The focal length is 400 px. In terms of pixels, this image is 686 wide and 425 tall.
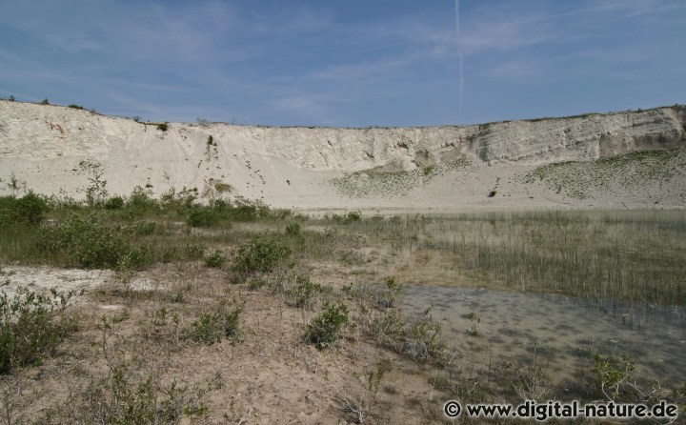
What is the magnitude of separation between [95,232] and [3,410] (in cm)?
724

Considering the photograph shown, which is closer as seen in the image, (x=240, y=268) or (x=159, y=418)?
(x=159, y=418)

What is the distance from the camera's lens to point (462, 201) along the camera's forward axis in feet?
140

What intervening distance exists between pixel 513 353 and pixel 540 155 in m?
48.8

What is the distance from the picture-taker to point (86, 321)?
5707 mm

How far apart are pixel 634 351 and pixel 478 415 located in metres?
3.15

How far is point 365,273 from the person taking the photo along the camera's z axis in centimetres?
1111

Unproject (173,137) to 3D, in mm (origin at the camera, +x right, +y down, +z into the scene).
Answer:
(-18476, -8171, 43719)

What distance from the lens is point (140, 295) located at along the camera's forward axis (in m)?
7.12

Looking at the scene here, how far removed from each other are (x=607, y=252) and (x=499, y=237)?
4269 mm

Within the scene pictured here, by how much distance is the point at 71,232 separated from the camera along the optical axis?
10430 mm

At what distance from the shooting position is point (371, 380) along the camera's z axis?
4.53 metres

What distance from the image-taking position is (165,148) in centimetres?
4197

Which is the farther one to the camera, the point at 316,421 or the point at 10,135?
the point at 10,135

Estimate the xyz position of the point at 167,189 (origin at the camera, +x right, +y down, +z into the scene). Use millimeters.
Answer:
(-16802, -2231, 38250)

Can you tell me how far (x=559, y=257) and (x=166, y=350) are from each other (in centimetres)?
1111

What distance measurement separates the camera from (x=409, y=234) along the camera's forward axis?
18141mm

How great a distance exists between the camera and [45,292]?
663 cm

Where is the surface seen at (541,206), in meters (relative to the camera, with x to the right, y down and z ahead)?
(18.66, -0.58, 37.59)

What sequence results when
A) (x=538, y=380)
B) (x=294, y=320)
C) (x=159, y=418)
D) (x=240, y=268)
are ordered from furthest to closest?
(x=240, y=268) > (x=294, y=320) > (x=538, y=380) > (x=159, y=418)

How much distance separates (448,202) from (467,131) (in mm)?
16445

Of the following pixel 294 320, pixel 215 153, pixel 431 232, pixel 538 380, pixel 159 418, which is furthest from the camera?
pixel 215 153

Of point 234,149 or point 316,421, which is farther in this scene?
point 234,149
